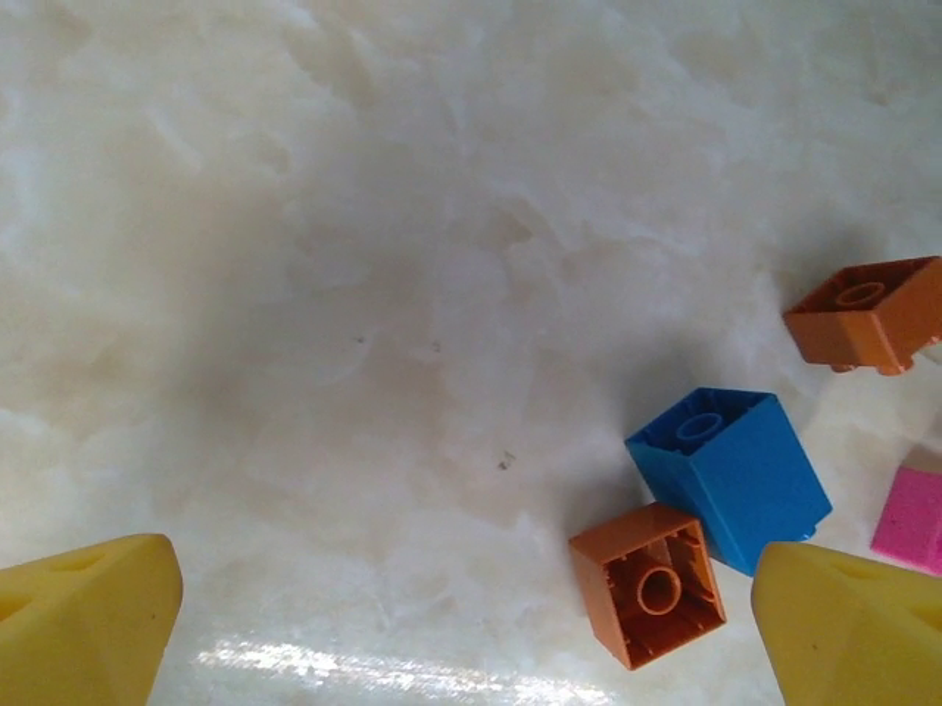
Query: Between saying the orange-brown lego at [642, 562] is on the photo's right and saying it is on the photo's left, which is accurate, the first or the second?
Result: The first
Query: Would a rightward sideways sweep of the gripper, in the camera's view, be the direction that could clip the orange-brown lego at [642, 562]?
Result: Yes
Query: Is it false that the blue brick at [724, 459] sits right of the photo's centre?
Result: No
